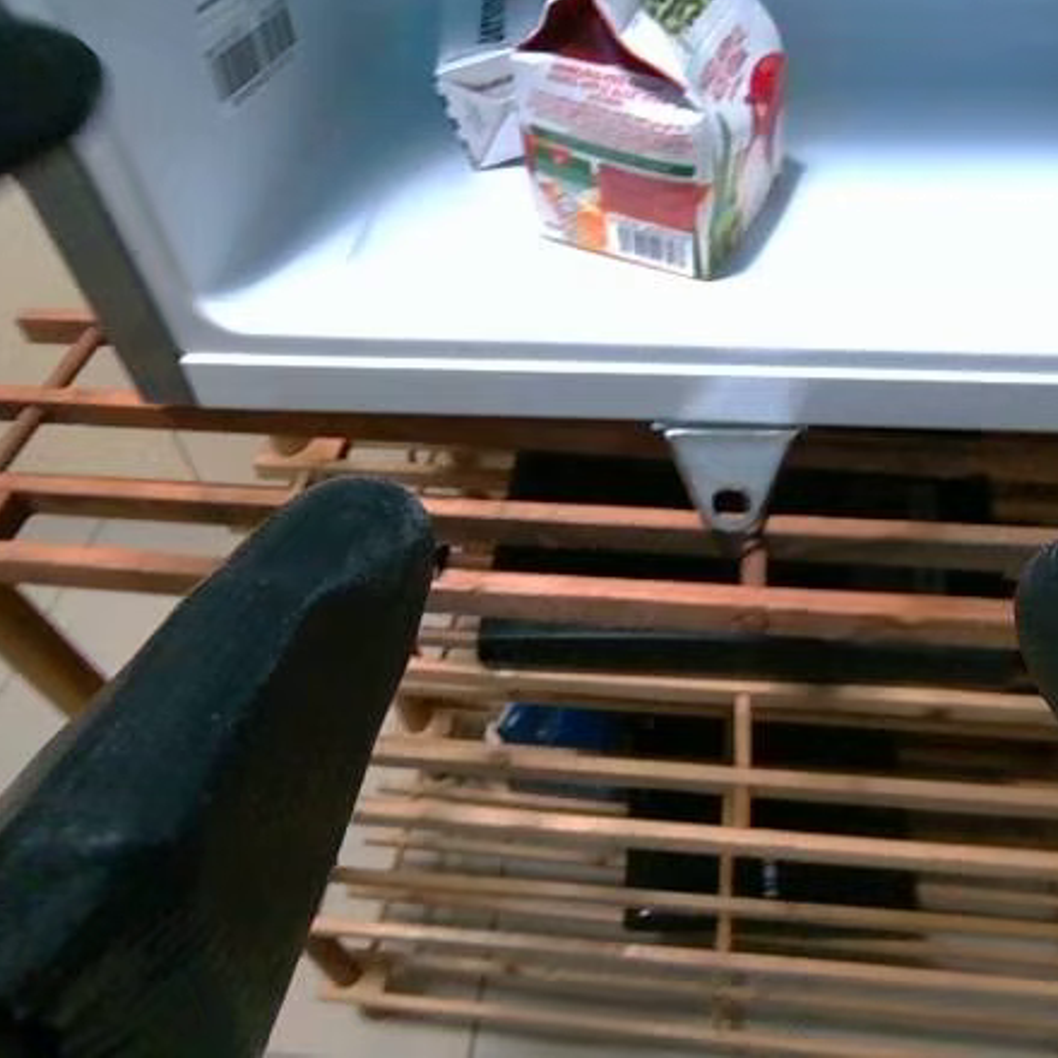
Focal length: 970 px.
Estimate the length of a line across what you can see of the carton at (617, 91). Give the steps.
Physical size ≈ 8.7 cm
Endpoints: (518, 91), (785, 91)
Size in pixels = 785 − 518 = 267 px
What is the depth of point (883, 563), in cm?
30.0
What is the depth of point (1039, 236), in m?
0.322
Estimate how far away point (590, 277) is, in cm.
32.2
